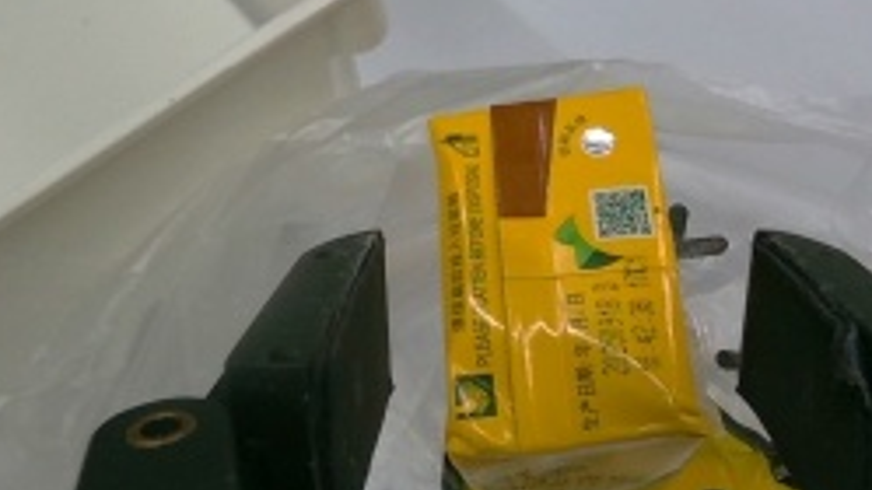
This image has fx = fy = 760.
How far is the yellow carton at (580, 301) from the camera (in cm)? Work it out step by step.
Physical span ≈ 3.8 cm
Edge pixels: (445, 327), (676, 284)
Span in pixels = sqrt((676 - 445)^2 + (327 - 284)^2) = 235 px
Depth = focal length * physical span / span in pixels = 760 * 3.8 / 235 = 12.3 cm
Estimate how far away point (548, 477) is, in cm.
13.2
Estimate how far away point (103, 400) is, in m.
0.182
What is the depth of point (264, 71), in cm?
19.1
